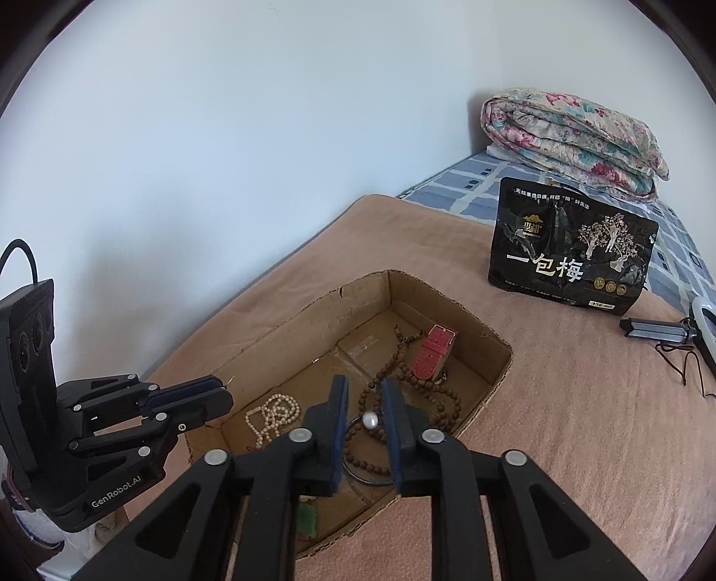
For the spot at pixel x=501, y=447 and the spot at pixel x=325, y=420, how much farther from the camera is the first? Use a full sentence.
The depth of the spot at pixel x=501, y=447 exceeds that of the spot at pixel x=325, y=420 by 0.112 m.
How far away does the spot at pixel x=472, y=473 sit from the point where this was shot? Use a full sentence.
The distance between the camera and the spot at pixel x=472, y=473 comes out to 0.059 m.
How far does the spot at pixel x=439, y=312 lie from the point of view of this shot? Use a full sentence.
The spot at pixel x=439, y=312 has a depth from the camera of 0.266 m.
What is the true 3D distance from the spot at pixel x=472, y=473 to the spot at pixel x=182, y=326? Use a full sentence.
As the crow flies, the spot at pixel x=472, y=473 to the spot at pixel x=182, y=326 is 0.417 m.
